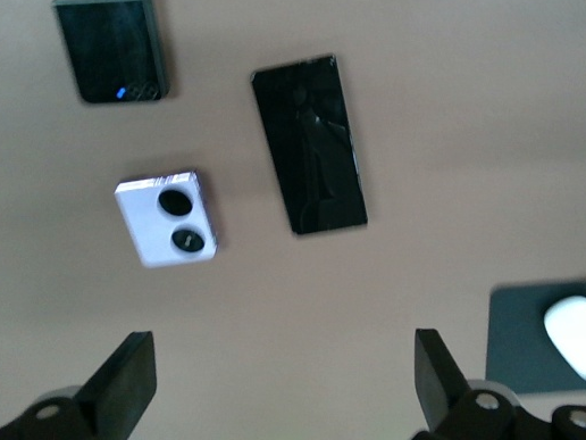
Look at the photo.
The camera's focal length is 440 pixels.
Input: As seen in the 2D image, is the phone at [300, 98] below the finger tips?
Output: No.
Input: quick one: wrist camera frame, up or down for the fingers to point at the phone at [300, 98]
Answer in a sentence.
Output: Seen from the hand camera, aiming at the phone at [300, 98] calls for a shift up.
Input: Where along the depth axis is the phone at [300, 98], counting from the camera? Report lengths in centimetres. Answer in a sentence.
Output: In camera coordinates, the phone at [300, 98] has a depth of 36.7 centimeters.
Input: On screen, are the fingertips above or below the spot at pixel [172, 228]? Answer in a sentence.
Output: The fingertips appear below the spot at pixel [172, 228] in the image.
